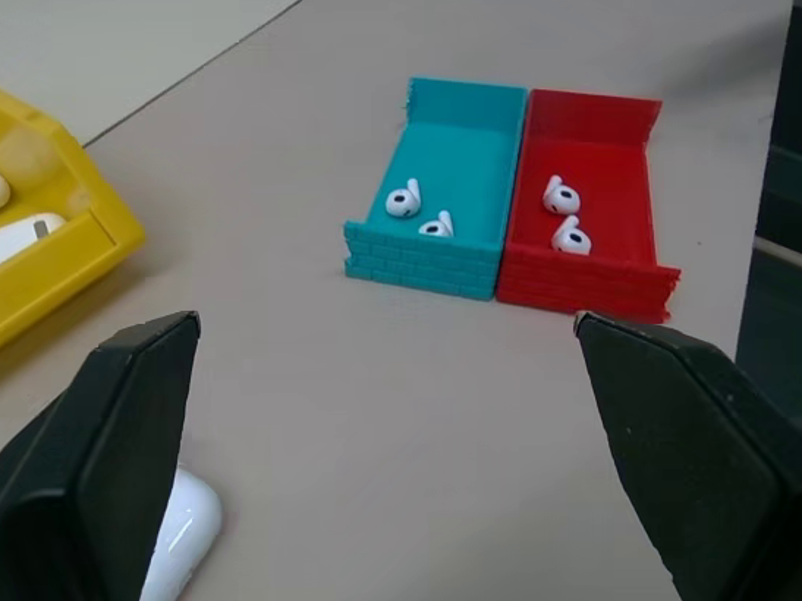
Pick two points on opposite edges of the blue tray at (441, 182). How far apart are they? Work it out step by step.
Real size ≈ 7.1 cm
Edges: (387, 173), (511, 195)
Apparent size = √((511 − 387)² + (195 − 173)²) = 126 px
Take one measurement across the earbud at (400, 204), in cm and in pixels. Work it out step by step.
Real size ≈ 1.9 cm
Edges: (388, 213), (418, 192)
Apparent size = √((418 − 388)² + (213 − 192)²) = 37 px
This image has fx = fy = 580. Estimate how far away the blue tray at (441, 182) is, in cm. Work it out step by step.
Distance = focal length × real size ÷ apparent size = 580 × 7.1 ÷ 126 = 32.7 cm
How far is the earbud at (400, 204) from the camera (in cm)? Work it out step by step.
Distance = focal length × real size ÷ apparent size = 580 × 1.9 ÷ 37 = 29.8 cm
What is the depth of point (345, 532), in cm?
20.2
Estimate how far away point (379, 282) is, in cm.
28.0
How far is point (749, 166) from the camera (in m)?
0.33
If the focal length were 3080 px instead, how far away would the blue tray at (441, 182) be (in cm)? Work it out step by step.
Distance = focal length × real size ÷ apparent size = 3080 × 7.1 ÷ 126 = 173.6 cm
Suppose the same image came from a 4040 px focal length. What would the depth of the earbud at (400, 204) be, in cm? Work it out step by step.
Distance = focal length × real size ÷ apparent size = 4040 × 1.9 ÷ 37 = 207.5 cm
